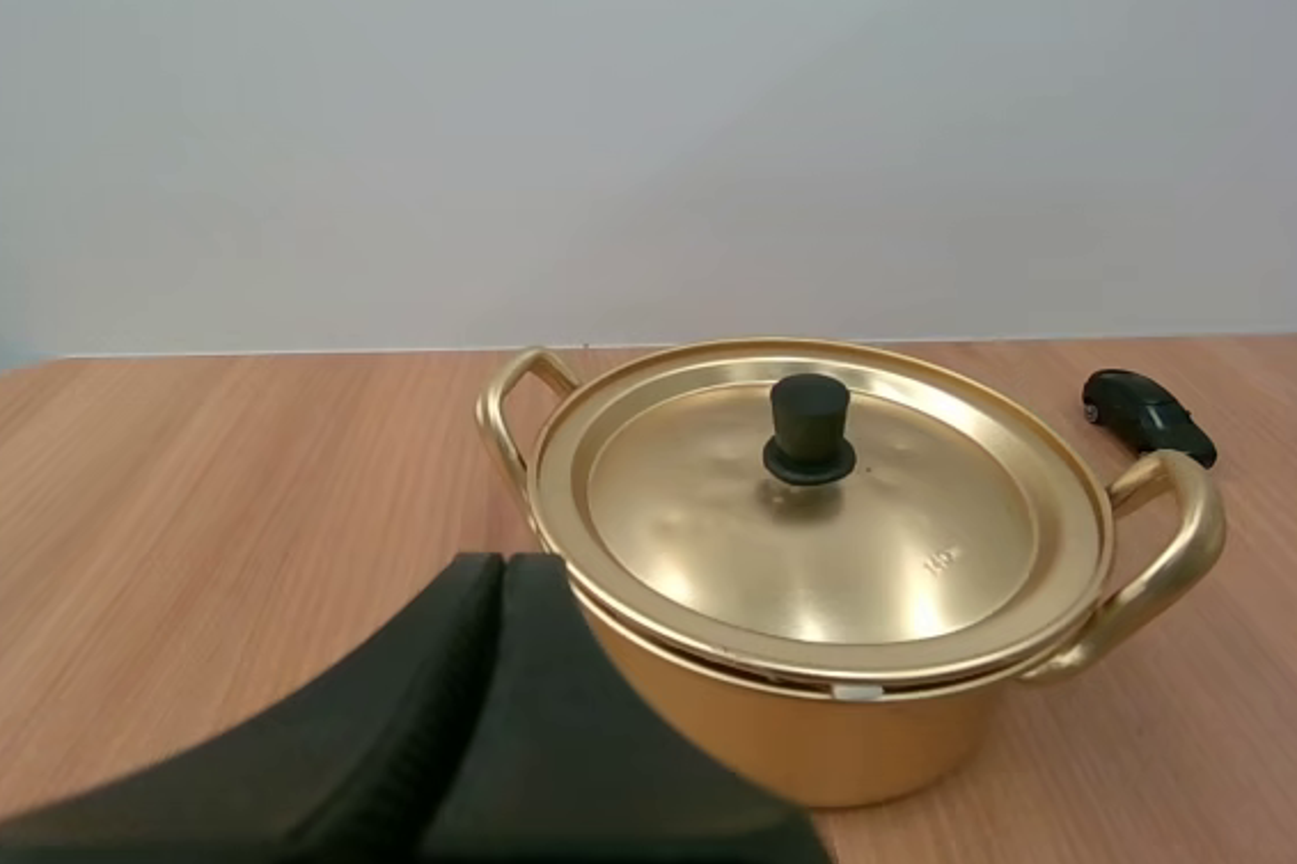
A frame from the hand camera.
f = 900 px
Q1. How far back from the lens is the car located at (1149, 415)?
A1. 39.3 centimetres

